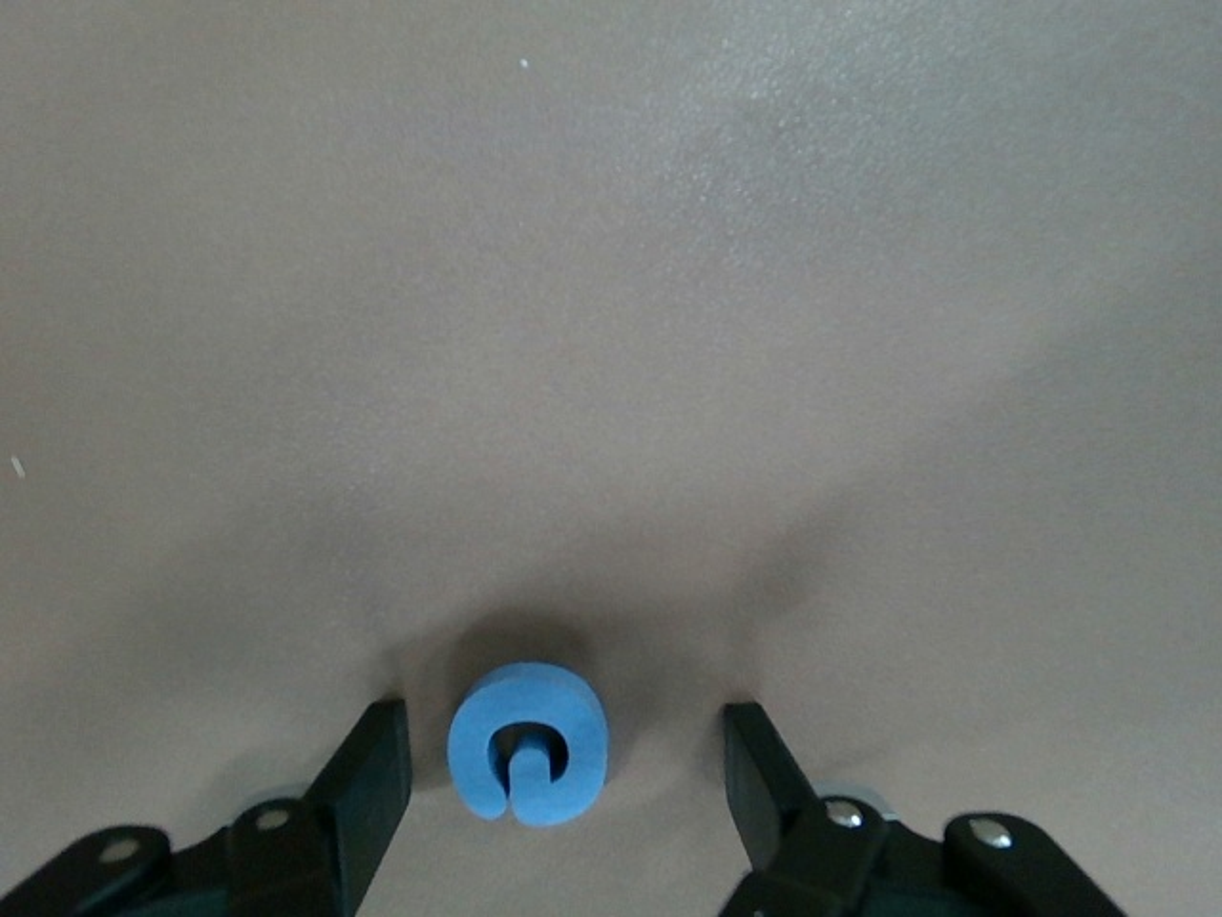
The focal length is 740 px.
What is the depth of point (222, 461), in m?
0.146
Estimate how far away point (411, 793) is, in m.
0.155
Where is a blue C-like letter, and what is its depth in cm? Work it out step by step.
Position in the image: (548, 791)
Edge pixels: (527, 663), (527, 824)
Size in pixels = 824 - 663 = 161 px
Actual size: about 3.2 cm
Distance from the camera = focal length * actual size / size in pixels = 740 * 3.2 / 161 = 14.7 cm
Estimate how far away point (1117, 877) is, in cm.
15.0
